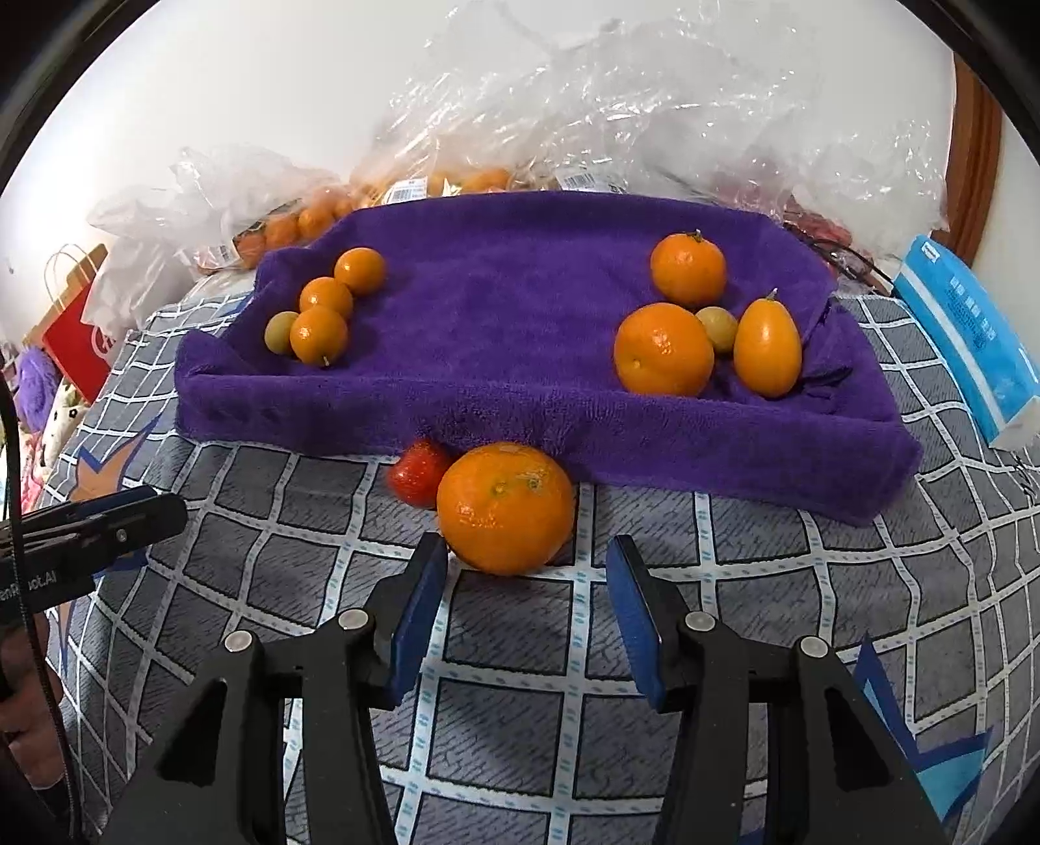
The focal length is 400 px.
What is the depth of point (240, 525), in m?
0.139
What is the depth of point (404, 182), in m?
0.304
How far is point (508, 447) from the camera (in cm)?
12.4
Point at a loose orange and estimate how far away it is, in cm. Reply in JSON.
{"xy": [506, 509], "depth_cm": 10.8}
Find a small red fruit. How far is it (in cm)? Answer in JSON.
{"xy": [420, 480], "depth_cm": 12.7}
